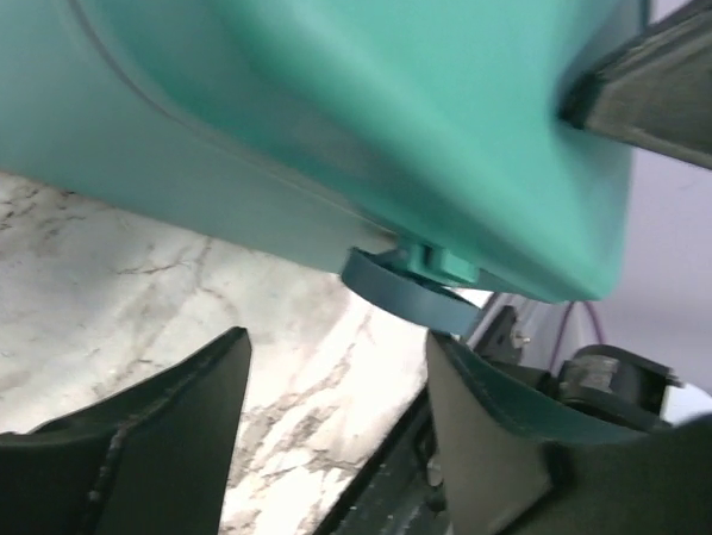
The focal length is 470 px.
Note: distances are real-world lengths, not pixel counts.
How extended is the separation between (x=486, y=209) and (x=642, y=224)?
571mm

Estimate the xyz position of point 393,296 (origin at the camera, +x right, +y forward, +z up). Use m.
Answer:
(0.009, 0.115, -0.007)

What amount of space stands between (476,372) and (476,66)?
0.063 m

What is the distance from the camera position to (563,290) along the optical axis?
0.168 metres

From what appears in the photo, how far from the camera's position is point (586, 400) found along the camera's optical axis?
0.330 m

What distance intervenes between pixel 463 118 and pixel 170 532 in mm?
94

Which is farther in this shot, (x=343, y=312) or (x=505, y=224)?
(x=343, y=312)

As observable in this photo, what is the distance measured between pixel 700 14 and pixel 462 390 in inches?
4.43

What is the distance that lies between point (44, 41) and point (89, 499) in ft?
0.226

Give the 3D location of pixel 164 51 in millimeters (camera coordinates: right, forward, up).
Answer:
(-25, 61, 28)

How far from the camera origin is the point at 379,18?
68 millimetres

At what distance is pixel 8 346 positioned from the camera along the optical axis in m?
0.162

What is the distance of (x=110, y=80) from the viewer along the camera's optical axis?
2.88 inches

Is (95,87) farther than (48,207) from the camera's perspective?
No

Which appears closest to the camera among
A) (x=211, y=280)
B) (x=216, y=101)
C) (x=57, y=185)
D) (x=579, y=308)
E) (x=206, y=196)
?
(x=216, y=101)

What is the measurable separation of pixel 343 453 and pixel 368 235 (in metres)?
0.204

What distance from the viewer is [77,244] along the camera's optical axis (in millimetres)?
178

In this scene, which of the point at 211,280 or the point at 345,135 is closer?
the point at 345,135

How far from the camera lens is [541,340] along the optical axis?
1.853ft

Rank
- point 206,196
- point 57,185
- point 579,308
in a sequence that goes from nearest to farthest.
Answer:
1. point 206,196
2. point 57,185
3. point 579,308

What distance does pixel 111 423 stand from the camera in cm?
7.4

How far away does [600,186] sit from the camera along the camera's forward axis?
0.159m

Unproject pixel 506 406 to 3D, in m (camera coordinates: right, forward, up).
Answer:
(0.027, 0.083, -0.025)
